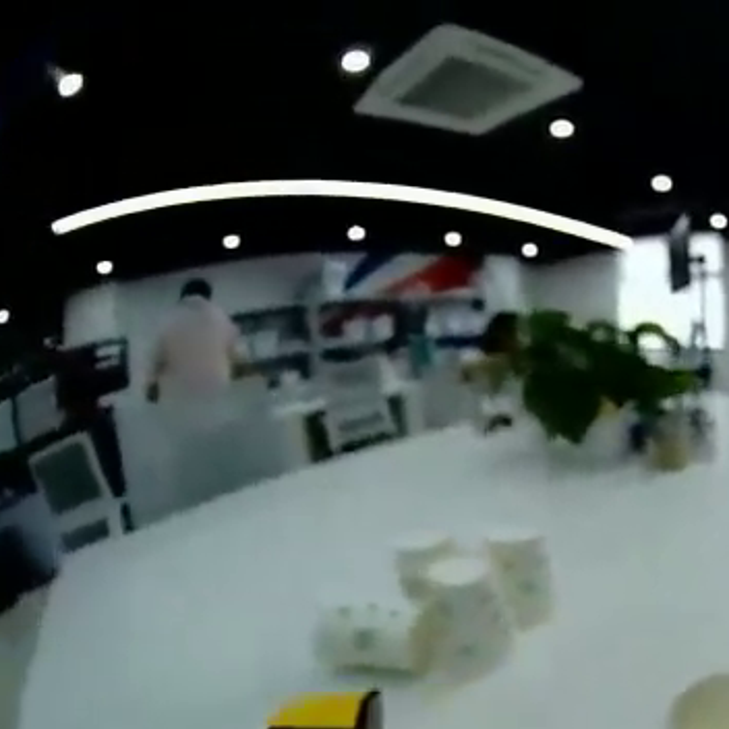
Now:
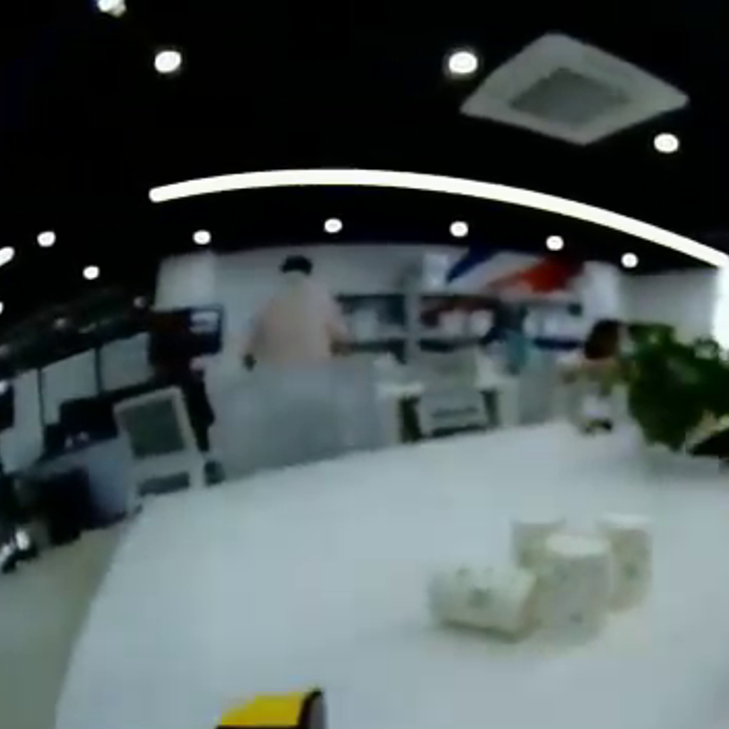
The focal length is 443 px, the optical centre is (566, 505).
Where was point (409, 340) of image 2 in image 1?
[312, 354]
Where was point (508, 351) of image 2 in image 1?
[411, 354]
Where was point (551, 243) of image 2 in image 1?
[450, 239]
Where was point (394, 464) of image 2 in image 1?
[294, 489]
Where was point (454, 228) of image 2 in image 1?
[352, 233]
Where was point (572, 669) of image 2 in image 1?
[473, 706]
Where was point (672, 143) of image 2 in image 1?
[567, 128]
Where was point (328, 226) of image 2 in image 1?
[226, 243]
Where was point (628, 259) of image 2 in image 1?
[528, 250]
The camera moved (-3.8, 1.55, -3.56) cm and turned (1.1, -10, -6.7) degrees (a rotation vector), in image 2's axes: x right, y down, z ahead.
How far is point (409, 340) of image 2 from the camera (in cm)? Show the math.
Match in image 1: (312, 354)
Lens distortion: too large to triangulate
Estimated depth ≈ 472.5 cm
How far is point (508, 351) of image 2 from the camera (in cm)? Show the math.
Match in image 1: (411, 354)
Lens distortion: too large to triangulate
Estimated depth ≈ 399.0 cm
